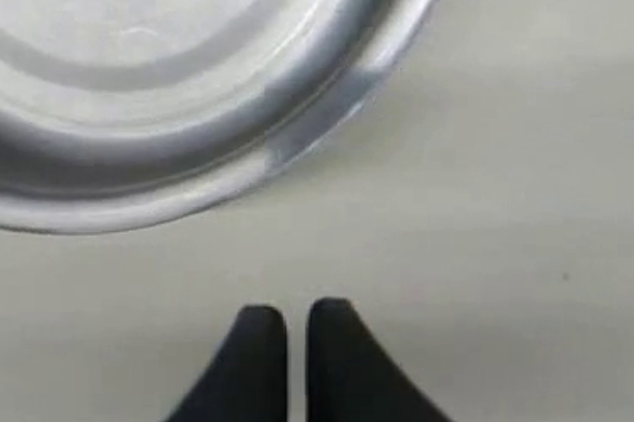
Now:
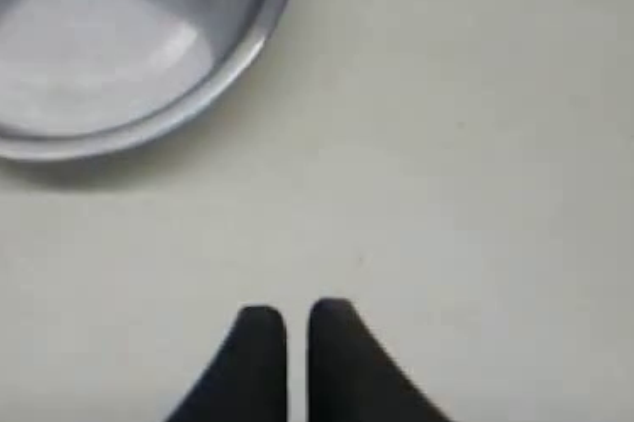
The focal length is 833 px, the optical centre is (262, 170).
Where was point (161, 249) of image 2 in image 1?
[283, 286]
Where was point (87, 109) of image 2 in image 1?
[159, 100]
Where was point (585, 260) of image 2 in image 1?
out of view
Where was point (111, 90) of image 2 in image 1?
[189, 69]
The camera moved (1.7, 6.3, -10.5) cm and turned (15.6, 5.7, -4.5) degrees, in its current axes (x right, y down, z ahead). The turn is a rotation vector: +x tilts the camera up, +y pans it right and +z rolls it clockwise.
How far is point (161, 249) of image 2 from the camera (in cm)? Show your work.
Match in image 1: (283, 286)
Lens distortion: small
Corrected for the turn = (283, 286) rotated by (-15.6, -5.7, 4.5) degrees = (178, 531)
Disparity in y = 531 - 249 = 282 px
Pixels from centre = 531 - 170 = 361 px
Depth = (focal length * move down - pixels from centre * move ahead) / disparity = (833 * 6.3 - 361 * (-10.5)) / 282 = (5247.9 - (-3790.5)) / 282 = 9038.4 / 282 = 32.1 cm
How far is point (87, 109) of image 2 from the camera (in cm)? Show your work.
Match in image 1: (159, 100)
Lens distortion: small
Corrected for the turn = (159, 100) rotated by (-15.6, -5.7, 4.5) degrees = (68, 318)
Disparity in y = 318 - 109 = 209 px
Pixels from centre = 318 - 170 = 148 px
Depth = (focal length * move down - pixels from centre * move ahead) / disparity = (833 * 6.3 - 148 * (-10.5)) / 209 = (5247.9 - (-1554)) / 209 = 6801.9 / 209 = 32.5 cm
